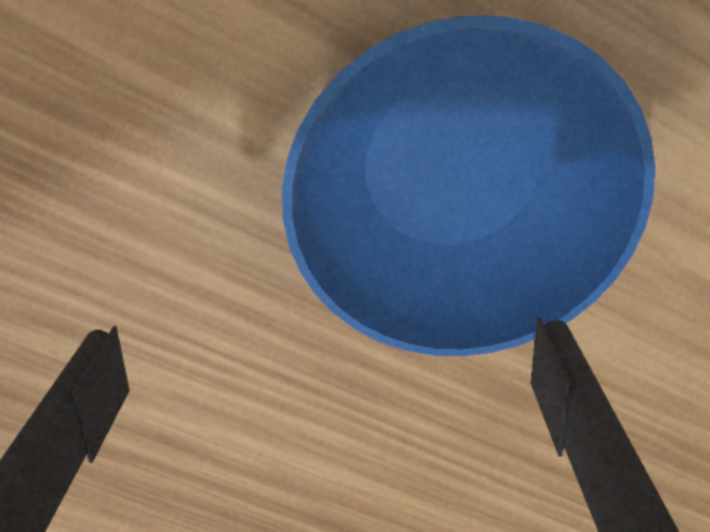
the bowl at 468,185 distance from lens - 9.3 inches
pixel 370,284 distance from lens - 9.4 inches
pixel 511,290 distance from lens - 9.4 inches
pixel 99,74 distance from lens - 8.7 inches
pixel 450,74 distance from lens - 8.5 inches
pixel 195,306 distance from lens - 10.5 inches
